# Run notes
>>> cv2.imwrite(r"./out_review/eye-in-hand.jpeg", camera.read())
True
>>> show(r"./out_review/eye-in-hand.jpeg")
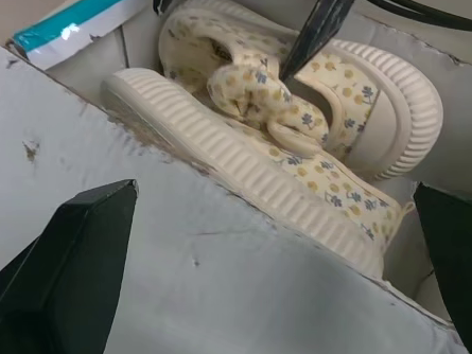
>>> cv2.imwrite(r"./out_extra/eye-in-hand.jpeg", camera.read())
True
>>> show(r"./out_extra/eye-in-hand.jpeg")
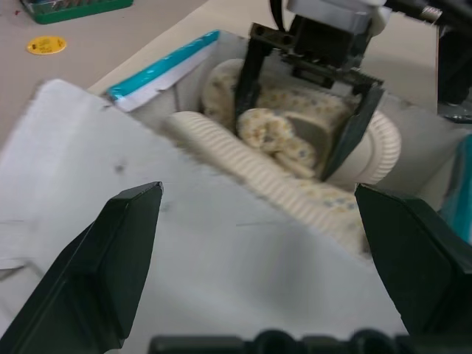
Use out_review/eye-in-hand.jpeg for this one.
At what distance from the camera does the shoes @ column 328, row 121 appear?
21.0 cm.
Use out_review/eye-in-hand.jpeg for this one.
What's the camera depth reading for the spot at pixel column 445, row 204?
8.7 cm.
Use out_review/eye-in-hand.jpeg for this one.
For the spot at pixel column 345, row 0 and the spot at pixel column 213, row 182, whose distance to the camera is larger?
The spot at pixel column 345, row 0.
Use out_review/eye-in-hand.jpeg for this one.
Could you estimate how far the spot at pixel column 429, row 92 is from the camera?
20.1 cm.
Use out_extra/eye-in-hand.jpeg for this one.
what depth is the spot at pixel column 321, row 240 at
10.6 cm.
